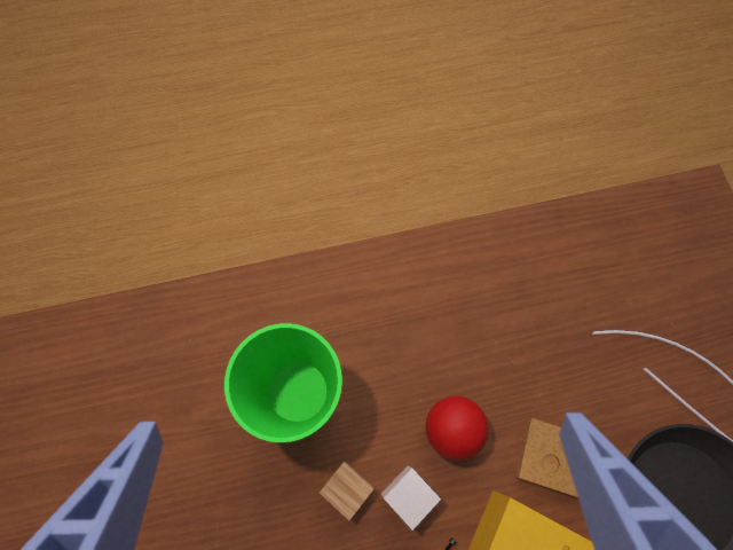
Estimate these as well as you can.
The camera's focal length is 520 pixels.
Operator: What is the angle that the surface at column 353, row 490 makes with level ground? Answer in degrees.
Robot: 0 degrees
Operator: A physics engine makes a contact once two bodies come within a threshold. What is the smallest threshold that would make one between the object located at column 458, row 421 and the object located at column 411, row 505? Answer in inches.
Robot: 1.0 in
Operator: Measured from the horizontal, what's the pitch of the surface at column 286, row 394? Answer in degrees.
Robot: 0 degrees
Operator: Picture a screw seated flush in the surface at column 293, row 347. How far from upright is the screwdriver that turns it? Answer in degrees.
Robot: 83 degrees
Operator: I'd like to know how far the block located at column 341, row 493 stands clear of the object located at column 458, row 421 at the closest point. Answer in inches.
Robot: 2.4 in
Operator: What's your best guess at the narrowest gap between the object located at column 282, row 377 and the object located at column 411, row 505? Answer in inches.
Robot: 3.3 in
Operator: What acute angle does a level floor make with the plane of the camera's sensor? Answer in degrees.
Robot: 17 degrees
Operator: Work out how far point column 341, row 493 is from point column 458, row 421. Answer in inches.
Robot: 4.6 in
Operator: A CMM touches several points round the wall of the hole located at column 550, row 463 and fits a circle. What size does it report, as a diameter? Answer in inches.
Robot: 0.6 in
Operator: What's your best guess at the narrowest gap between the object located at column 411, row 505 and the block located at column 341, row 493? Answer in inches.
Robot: 0.4 in
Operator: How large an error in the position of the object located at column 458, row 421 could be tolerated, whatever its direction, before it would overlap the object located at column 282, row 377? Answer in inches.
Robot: 3.3 in
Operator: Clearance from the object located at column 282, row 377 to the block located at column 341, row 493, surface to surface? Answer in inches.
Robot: 1.7 in
